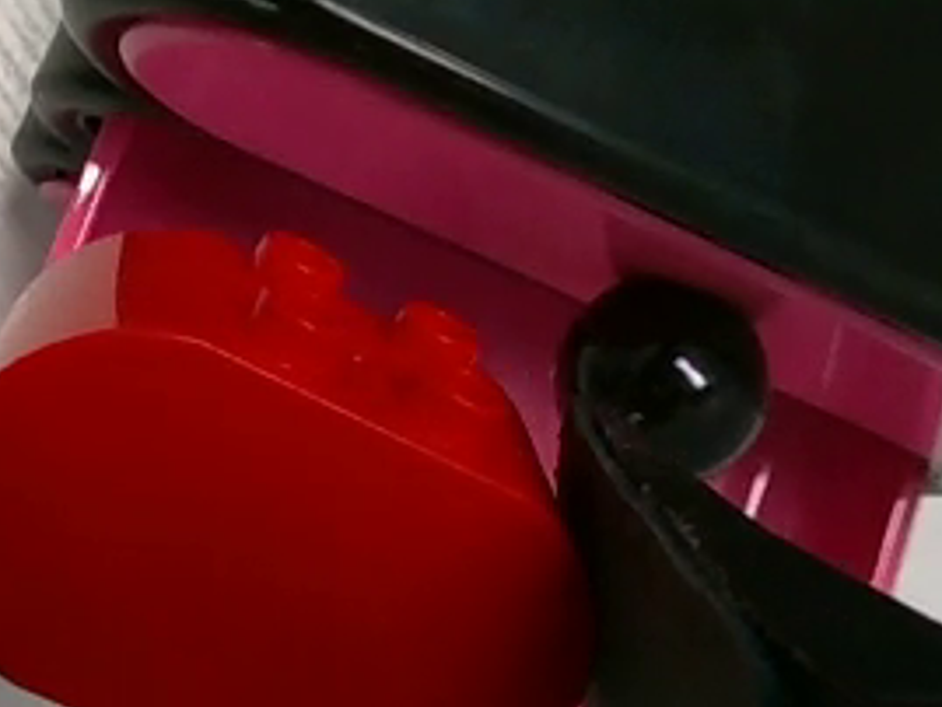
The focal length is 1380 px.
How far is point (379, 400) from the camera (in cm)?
12.2
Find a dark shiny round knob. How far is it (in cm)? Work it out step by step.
Position in the image: (667, 362)
Opposite edges: (585, 313), (758, 424)
Size in the image = sqrt((758 - 585)**2 + (424 - 313)**2) = 206 px
Actual size ~ 2.9 cm
Distance from the camera = focal length * actual size / size in the image = 1380 * 2.9 / 206 = 19.4 cm
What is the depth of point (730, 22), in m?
0.17
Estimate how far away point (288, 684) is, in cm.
12.5
